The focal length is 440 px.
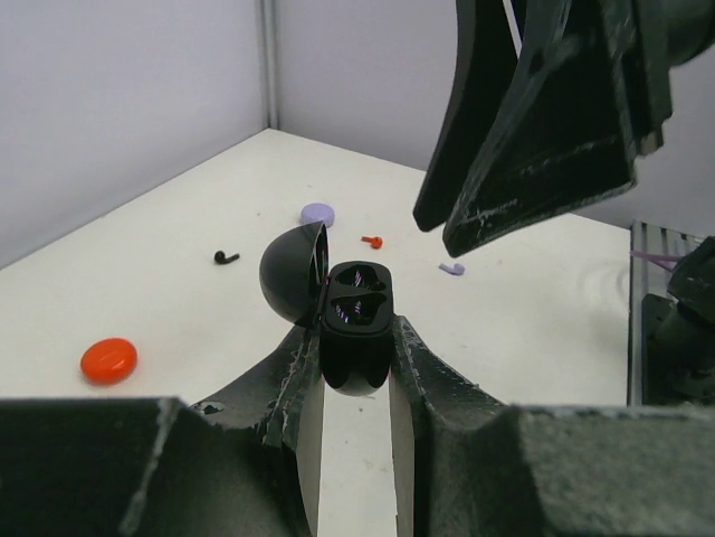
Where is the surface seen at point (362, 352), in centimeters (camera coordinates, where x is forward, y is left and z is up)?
(12.0, -0.1, -2.2)

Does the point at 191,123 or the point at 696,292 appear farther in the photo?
the point at 191,123

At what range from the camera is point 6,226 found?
536 millimetres

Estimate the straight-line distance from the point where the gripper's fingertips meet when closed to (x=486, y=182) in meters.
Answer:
0.079

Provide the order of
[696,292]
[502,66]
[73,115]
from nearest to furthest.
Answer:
[502,66]
[696,292]
[73,115]

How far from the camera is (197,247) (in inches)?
23.07

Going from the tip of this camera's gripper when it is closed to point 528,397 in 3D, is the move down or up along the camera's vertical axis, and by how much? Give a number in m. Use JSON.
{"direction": "down", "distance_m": 0.107}

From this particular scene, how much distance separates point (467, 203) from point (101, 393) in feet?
1.289

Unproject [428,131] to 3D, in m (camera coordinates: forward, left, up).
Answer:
(0.805, -0.130, 0.260)

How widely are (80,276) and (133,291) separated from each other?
0.243 feet

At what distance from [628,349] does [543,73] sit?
450mm

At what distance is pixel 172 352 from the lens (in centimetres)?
44.8

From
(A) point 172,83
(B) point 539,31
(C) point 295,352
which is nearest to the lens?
(C) point 295,352

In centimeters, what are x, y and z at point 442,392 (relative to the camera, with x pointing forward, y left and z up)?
(8.2, -1.6, -2.2)

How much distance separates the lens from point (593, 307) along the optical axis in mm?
550

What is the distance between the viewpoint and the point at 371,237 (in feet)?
2.071

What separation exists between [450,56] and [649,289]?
0.468 meters

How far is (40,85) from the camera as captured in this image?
51.8cm

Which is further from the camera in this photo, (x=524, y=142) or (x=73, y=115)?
(x=73, y=115)

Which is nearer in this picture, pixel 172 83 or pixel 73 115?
pixel 73 115

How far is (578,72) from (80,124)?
0.628 metres

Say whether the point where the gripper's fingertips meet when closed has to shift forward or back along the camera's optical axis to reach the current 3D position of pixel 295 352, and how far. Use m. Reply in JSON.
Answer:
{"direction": "back", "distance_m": 0.043}

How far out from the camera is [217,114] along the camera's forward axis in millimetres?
797

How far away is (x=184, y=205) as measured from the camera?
2.179ft

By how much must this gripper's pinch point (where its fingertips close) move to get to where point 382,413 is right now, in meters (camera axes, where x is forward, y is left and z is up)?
(0.263, -0.023, -0.114)

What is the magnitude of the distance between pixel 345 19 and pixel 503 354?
2.067 feet

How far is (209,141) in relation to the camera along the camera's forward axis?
80.1cm
